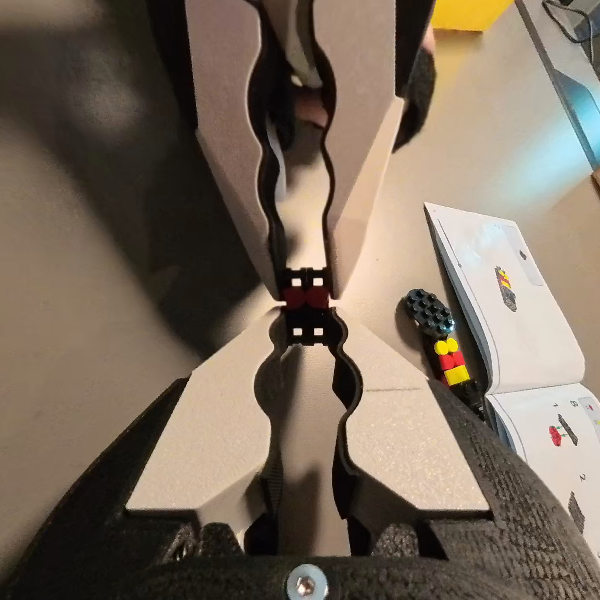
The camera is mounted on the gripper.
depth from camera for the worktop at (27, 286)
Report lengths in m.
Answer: Somewhere near 0.125 meters.
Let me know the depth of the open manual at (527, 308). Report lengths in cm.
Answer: 23.5 centimeters.
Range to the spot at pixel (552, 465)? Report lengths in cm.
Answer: It's roughly 18.4 centimeters from the lens.
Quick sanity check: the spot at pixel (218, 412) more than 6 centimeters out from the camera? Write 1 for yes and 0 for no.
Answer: 1
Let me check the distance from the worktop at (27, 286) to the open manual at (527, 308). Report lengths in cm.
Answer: It comes to 27.1 centimeters.
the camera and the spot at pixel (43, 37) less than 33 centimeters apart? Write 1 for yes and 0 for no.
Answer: 1
